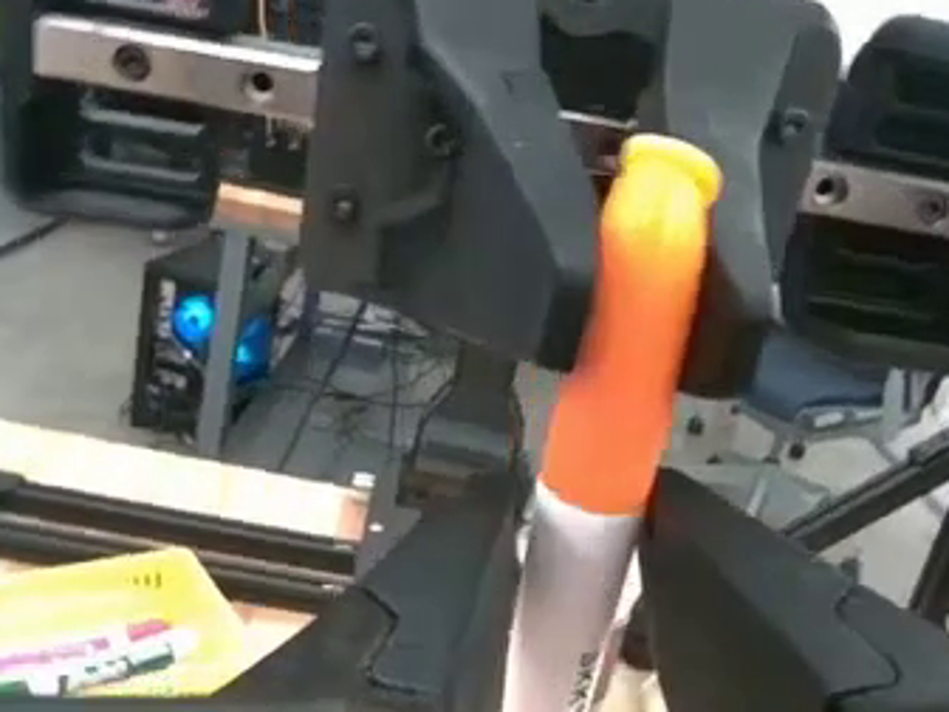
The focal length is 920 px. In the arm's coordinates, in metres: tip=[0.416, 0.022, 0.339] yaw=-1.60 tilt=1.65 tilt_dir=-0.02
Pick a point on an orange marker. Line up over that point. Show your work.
Orange marker: pixel (614, 413)
Where the gripper would land: (581, 515)
Gap right in the picture ≈ -0.001 m
Gap up in the picture ≈ -0.013 m, ignoring height (the point only appears above the landing spot because of the viewpoint)
Picture right, in the arm's axes = (cos(yaw), sin(yaw)) = (cos(-1.60), sin(-1.60)) = (-0.029, -1.000)
Picture up, in the arm's axes = (-sin(yaw), cos(yaw)) = (1.000, -0.029)
Move = gap right × picture right + gap up × picture up = -0.001 × (-0.029, -1.000) + (-0.013) × (1.000, -0.029) = (-0.013, 0.001) m
Goal = tip + move = (0.416, 0.022) + (-0.013, 0.001) = (0.403, 0.023) m
Length of the move = √((-0.013)² + 0.001²) = 0.013 m
Lined up before the move (within 0.02 m)? 0.013 < 0.02, so yes
